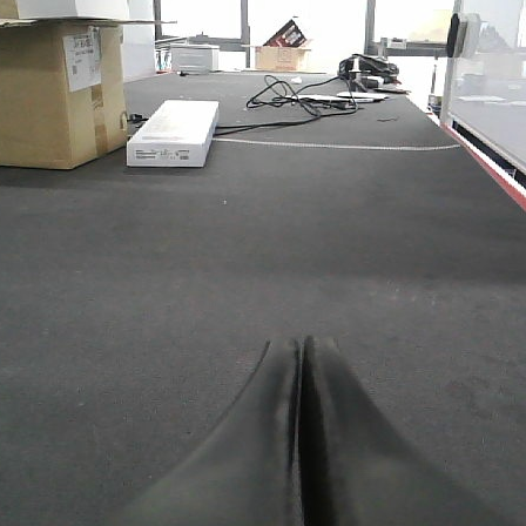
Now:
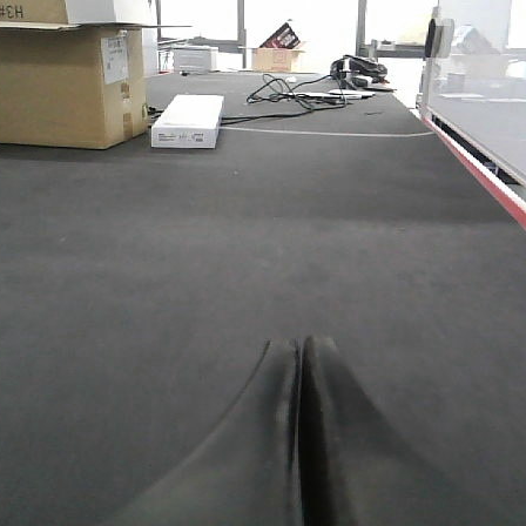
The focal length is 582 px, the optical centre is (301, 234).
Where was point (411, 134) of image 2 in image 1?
[434, 147]
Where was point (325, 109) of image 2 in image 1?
[334, 115]
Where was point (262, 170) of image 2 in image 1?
[257, 198]
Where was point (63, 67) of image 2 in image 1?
[18, 71]
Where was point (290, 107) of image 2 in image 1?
[294, 113]
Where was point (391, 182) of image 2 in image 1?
[418, 215]
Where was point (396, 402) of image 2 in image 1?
out of view
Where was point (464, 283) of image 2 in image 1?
out of view
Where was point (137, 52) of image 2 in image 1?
[113, 52]
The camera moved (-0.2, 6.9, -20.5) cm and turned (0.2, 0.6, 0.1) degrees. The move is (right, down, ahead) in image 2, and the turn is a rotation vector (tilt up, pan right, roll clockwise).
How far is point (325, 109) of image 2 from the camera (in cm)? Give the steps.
In image 1: (334, 115)
Lens distortion: small
Corrected for the turn = (334, 115) rotated by (-0.2, -0.6, -0.1) degrees = (328, 117)
Shift in y = 117 - 109 = 8 px, too small to triangulate
Estimated depth: about 190.2 cm
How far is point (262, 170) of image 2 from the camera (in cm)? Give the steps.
In image 1: (257, 198)
Lens distortion: small
Corrected for the turn = (257, 198) rotated by (-0.2, -0.6, -0.1) degrees = (251, 200)
Shift in y = 200 - 170 = 30 px
Pixels from centre = 200 - 234 = -34 px
Depth = (focal length * move down - pixels from centre * move ahead) / shift = (582 * 6.9 - (-34) * (-20.5)) / 30 = (4015.8 - 697) / 30 = 3318.8 / 30 = 110.6 cm
